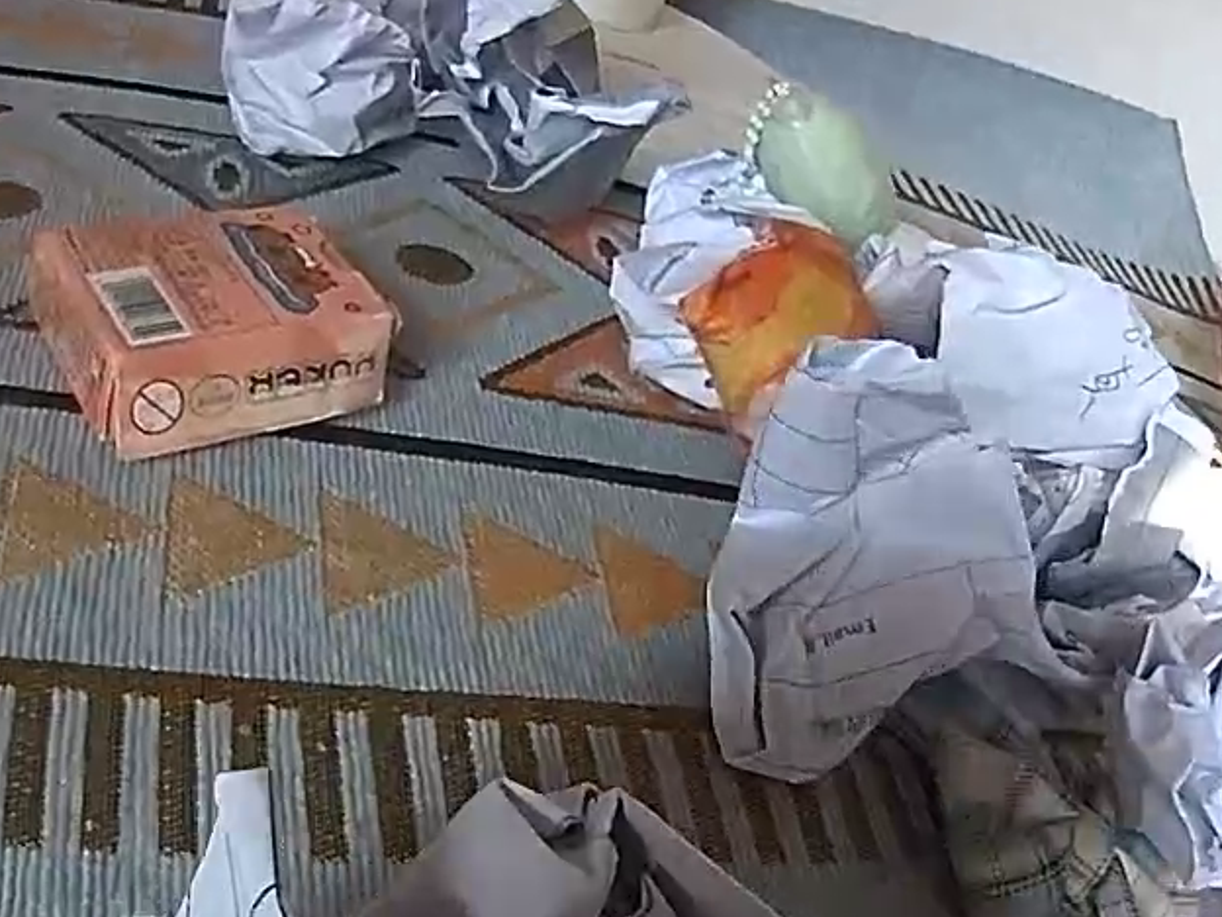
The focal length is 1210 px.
Question: To centre the crumpled paper ball, which direction would be productive to pan, right or left?
Options: right | left
Answer: left

Question: Shove the crumpled paper ball away from the snack packet at (778, 310): does it go right or left in this picture?
Options: left | right
Answer: left

